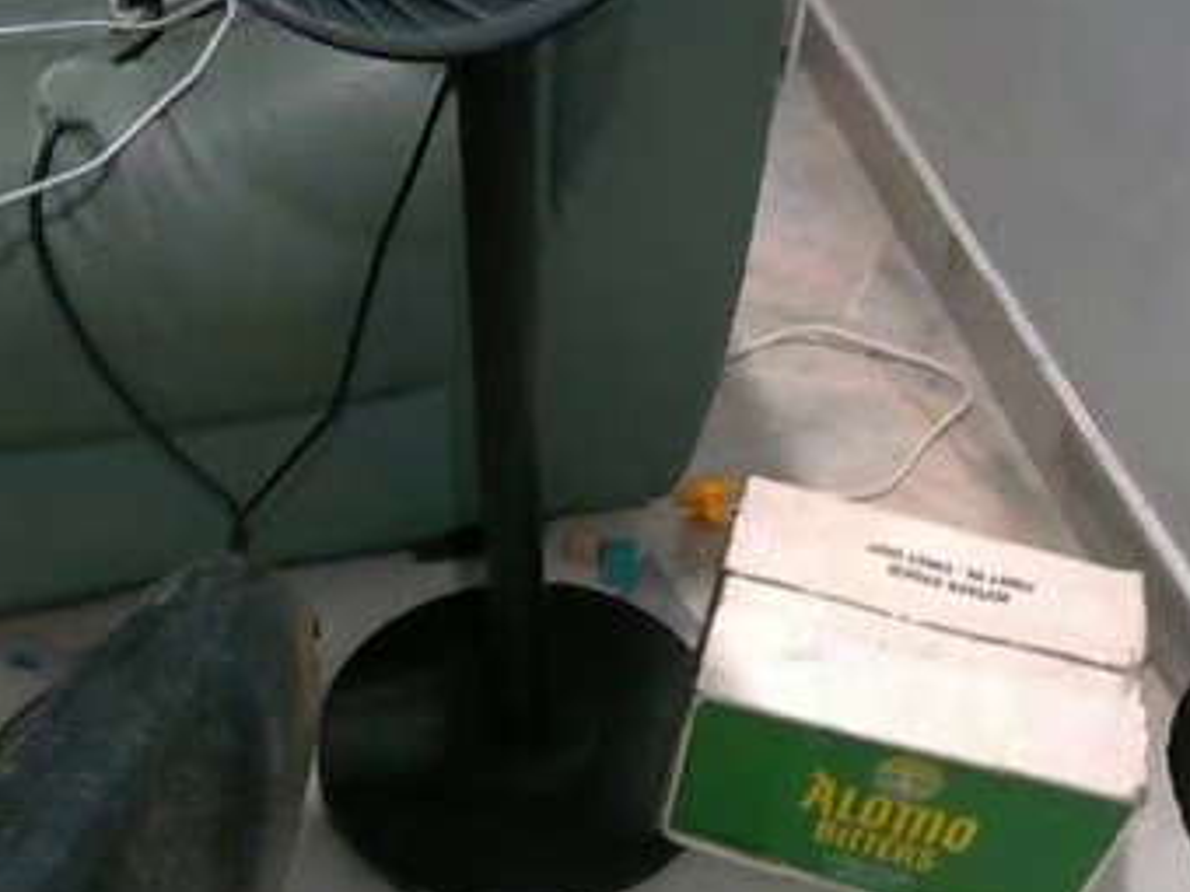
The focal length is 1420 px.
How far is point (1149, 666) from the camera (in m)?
1.085
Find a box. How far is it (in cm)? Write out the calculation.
Position in the image: (915, 729)
Edges: (703, 659), (1147, 773)
Span in the image = √((1147 - 703)² + (773 - 659)²) = 458 px
Physical span ≈ 26.9 cm
Distance from the camera = focal length × physical span / span in the image = 1420 × 26.9 / 458 = 83.4 cm
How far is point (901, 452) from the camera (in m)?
1.233
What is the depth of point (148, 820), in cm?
7.0
